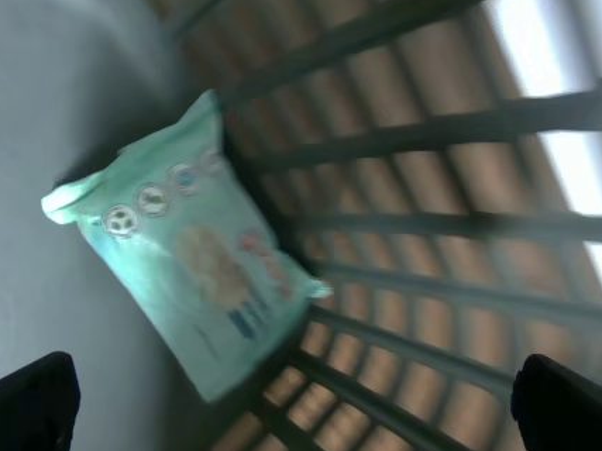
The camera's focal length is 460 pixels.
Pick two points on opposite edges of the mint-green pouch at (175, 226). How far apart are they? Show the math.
Real span ≈ 11.7 cm
Edges: (125, 148), (261, 360)
Apparent span = sqrt((261 - 125)^2 + (360 - 148)^2) = 252 px
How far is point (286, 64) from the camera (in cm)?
16.2
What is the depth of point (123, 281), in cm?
19.6
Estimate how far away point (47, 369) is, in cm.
8.7
